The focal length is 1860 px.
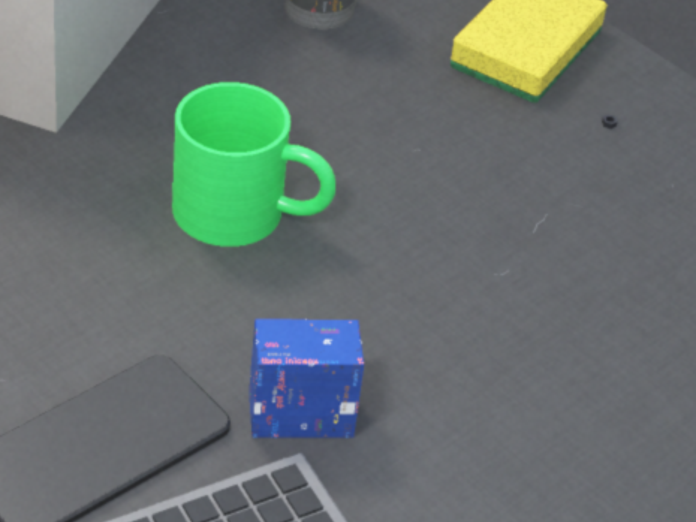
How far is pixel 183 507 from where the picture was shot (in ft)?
3.469

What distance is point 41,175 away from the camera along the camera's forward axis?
1271 millimetres

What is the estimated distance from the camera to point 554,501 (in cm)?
110.7

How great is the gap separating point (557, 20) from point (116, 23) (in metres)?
0.331

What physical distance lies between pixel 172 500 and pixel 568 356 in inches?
11.18

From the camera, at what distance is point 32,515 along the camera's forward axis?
3.449 feet

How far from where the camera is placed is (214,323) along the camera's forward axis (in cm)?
118.5

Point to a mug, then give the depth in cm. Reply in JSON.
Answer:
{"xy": [237, 181], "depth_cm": 119.8}

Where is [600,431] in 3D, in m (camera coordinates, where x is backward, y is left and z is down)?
(-1.150, -0.154, 0.104)

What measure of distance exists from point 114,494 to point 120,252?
0.209m

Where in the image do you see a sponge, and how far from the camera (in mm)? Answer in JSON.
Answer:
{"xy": [529, 36], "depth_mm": 1390}

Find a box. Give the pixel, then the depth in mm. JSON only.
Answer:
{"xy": [306, 379], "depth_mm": 1086}

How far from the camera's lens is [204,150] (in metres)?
1.185

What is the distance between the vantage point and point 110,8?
1331 mm

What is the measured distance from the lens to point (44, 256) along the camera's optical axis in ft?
3.985

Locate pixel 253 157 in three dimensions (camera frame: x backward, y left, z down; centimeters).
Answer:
(-118.8, 6.0, -6.6)
